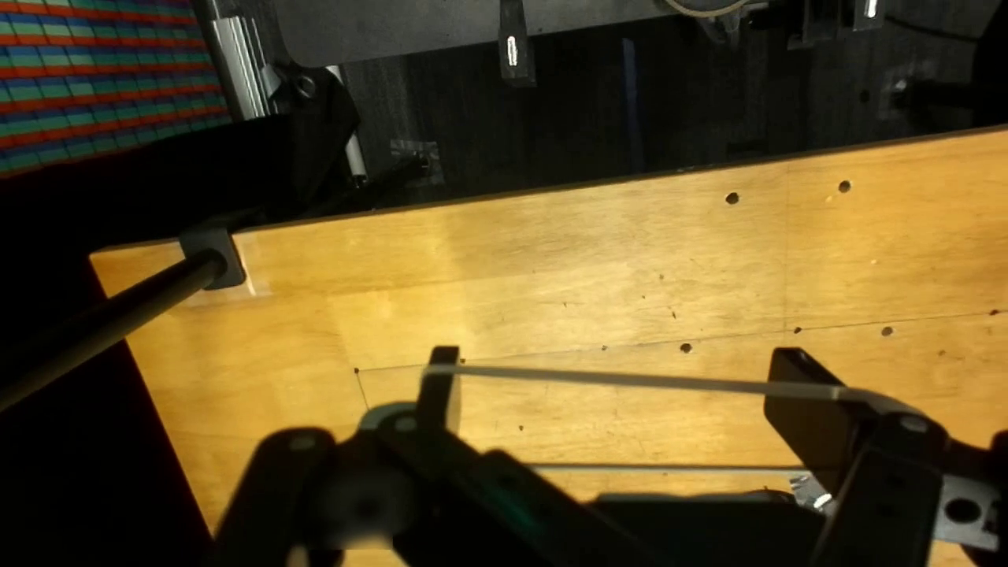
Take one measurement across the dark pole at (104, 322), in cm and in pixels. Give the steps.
Physical size ≈ 2.9 cm
Edge pixels: (95, 306), (116, 342)
Apparent size = sqrt((116 - 95)^2 + (342 - 306)^2) = 42 px
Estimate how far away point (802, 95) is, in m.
1.226
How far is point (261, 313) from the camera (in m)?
0.540
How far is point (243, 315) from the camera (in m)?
0.544
